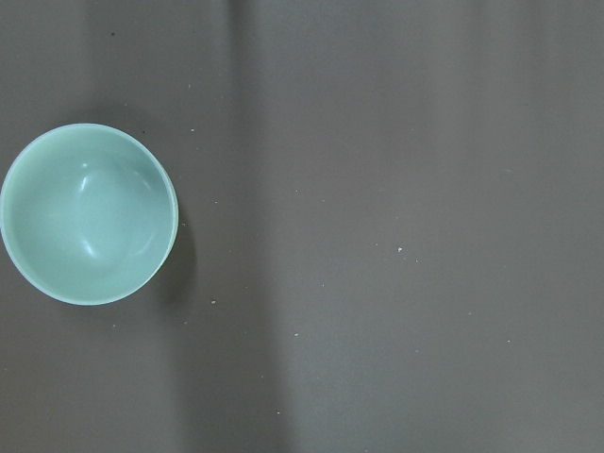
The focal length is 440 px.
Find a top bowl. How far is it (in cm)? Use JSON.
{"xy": [89, 207], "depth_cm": 37.2}
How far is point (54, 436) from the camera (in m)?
0.395
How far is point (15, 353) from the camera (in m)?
0.392
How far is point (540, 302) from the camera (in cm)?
36.7
